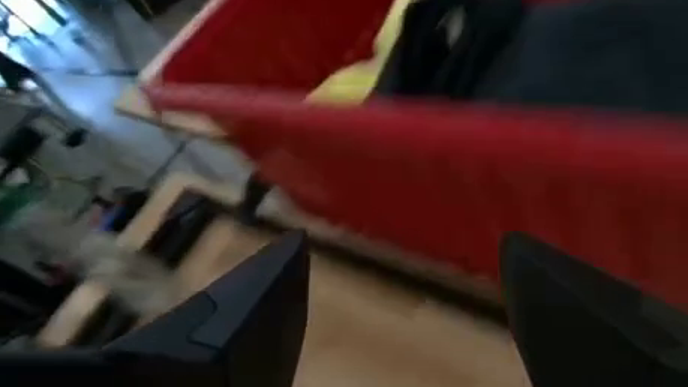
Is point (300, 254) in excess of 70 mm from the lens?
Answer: yes
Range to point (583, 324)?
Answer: It's about 75 mm away.
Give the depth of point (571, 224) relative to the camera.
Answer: 228 mm or so.
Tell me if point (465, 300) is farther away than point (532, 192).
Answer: yes
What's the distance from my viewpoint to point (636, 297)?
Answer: The depth is 75 mm.
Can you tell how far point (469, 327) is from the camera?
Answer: I'd estimate 398 mm.
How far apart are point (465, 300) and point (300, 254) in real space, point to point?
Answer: I get 341 mm.
